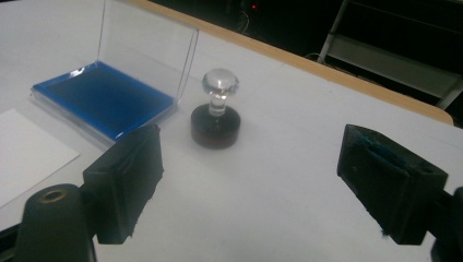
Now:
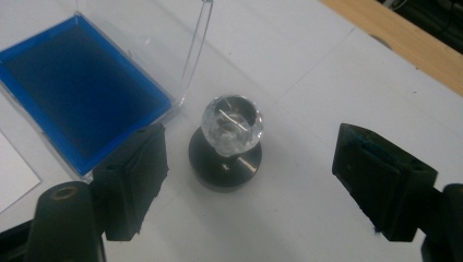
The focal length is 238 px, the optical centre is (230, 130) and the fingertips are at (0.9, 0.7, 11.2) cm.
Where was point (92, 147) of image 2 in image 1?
[119, 126]
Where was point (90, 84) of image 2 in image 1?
[111, 95]
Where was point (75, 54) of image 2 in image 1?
[99, 81]
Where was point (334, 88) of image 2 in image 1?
[280, 93]
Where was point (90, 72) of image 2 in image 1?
[110, 89]
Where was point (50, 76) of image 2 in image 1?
[83, 93]
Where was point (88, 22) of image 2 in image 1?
[106, 65]
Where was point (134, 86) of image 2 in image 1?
[144, 94]
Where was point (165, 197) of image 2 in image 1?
[175, 155]
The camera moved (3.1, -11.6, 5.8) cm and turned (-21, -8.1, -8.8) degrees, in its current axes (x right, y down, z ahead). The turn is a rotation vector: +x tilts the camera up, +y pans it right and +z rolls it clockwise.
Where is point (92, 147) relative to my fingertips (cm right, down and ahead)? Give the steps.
In image 1: (119, 126)
Lens distortion: small
Without the rotation = (119, 126) rotated by (21, 8.1, 8.8) degrees = (159, 21)
Shift in y = 21 - 147 = -126 px
Pixels from centre = 21 - 130 = -109 px
Depth = (focal length × move down - pixels from centre × move ahead) / shift = (238 × (-11.6) - (-109) × 5.8) / (-126) = (-2760.8 - (-632.2)) / (-126) = -2128.6 / (-126) = 16.9 cm
Right of the camera = (x - centre x) × depth / focal length = (92 - 230) × 16.9 / 238 = -9.8 cm
Down from the camera = (y - centre y) × depth / focal length = (147 - 130) × 16.9 / 238 = 1.2 cm
Offset = (right, down, depth) - fingertips = (-9.8, 1.2, 16.9) - (0.9, 0.7, 11.2) = (-10.7, 0.5, 5.7) cm
Between the fingers? no
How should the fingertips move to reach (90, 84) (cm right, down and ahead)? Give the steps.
In image 1: (111, 95)
Lens distortion: small
Without the rotation = (111, 95) rotated by (21, 8.1, 8.8) degrees = (151, -16)
Shift in y = -16 - 84 = -100 px
Pixels from centre = -16 - 130 = -146 px
Depth = (focal length × move down - pixels from centre × move ahead) / shift = (238 × (-11.6) - (-146) × 5.8) / (-100) = (-2760.8 - (-846.8)) / (-100) = -1914 / (-100) = 19.1 cm
Right of the camera ≈ -11.4 cm
Down from the camera ≈ -3.7 cm
Offset = (right, down, depth) - fingertips = (-11.4, -3.7, 19.1) - (0.9, 0.7, 11.2) = (-12.3, -4.4, 7.9) cm
Between the fingers? no
